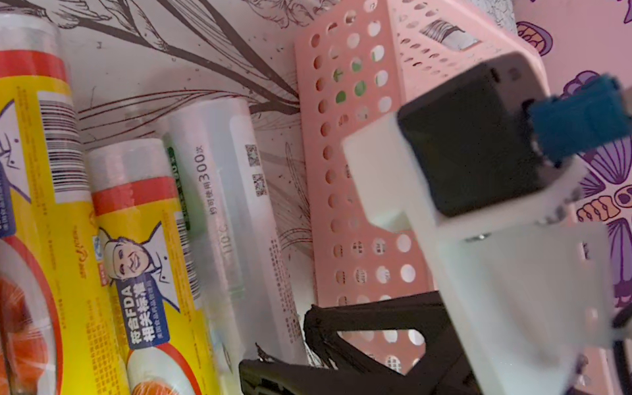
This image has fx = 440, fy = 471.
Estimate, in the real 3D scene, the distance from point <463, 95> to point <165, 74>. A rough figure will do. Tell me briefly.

From point <463, 95> to point <165, 74> it is 17 cm.

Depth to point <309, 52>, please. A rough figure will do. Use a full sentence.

From the viewpoint of this photo, point <309, 52> is 31 cm away.

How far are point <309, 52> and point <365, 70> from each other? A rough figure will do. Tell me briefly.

distance from point <309, 52> to point <365, 70> is roughly 5 cm

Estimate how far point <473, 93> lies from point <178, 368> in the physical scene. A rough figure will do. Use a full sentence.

A string stretched from point <178, 368> to point <473, 93> would measure 14 cm.

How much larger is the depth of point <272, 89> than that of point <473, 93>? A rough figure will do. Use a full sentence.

In this image, point <272, 89> is behind point <473, 93> by roughly 19 cm.

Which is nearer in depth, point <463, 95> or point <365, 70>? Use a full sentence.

Comparing point <463, 95> with point <365, 70>, the nearer to the camera is point <463, 95>.

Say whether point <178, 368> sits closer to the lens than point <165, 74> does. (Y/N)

Y.

